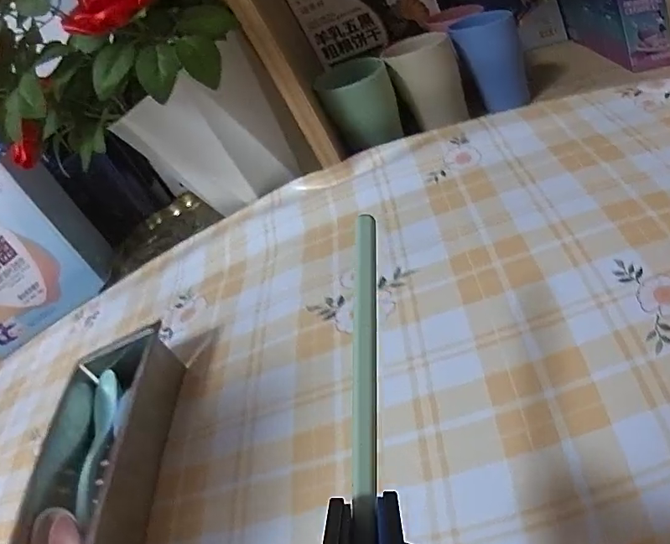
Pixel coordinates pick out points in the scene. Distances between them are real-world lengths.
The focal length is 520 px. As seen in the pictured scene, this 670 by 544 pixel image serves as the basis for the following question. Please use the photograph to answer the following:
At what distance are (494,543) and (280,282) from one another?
261 mm

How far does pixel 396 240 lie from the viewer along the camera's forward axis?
367 mm

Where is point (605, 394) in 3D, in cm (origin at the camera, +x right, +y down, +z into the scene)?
(11.9, 4.9, 20.2)

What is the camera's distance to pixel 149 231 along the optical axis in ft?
2.40

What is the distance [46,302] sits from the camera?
661mm

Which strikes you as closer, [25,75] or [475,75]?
[25,75]

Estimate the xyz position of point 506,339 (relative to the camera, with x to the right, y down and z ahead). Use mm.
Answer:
(87, 32, 252)

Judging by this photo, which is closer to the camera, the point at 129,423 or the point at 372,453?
the point at 372,453

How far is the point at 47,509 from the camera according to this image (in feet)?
0.89

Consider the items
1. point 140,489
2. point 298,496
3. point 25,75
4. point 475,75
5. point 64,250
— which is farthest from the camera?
point 64,250

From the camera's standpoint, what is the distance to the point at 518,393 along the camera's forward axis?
8.81 inches

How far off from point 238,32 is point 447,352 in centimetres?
32.4

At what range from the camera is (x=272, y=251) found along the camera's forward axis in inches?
17.21

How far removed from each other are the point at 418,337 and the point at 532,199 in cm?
13.7

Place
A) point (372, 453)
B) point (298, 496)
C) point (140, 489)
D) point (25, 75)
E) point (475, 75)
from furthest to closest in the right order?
point (475, 75)
point (25, 75)
point (140, 489)
point (298, 496)
point (372, 453)

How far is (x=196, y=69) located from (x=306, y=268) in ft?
0.57

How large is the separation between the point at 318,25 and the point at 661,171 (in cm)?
43.3

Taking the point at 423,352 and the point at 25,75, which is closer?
the point at 423,352

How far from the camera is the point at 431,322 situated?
11.28 inches

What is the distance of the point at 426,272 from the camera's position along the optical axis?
32.3cm

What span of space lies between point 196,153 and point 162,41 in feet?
0.43

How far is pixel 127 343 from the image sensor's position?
351 millimetres

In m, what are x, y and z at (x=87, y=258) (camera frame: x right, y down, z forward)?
(-0.328, -0.032, 0.639)
